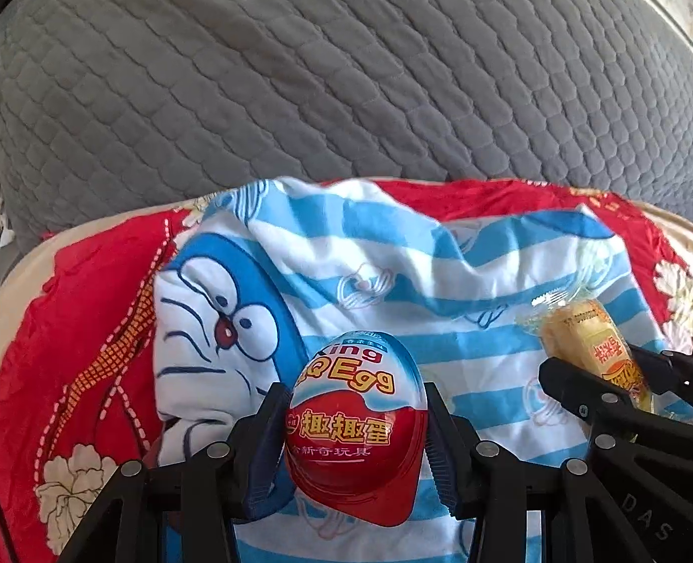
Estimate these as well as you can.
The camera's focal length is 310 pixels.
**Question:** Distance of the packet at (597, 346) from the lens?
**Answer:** Somewhere near 4.1 in.

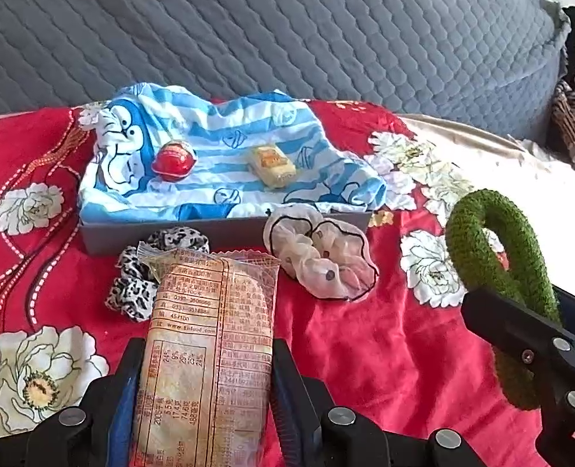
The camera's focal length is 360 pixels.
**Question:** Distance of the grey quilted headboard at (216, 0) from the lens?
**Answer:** Somewhere near 23.9 in.

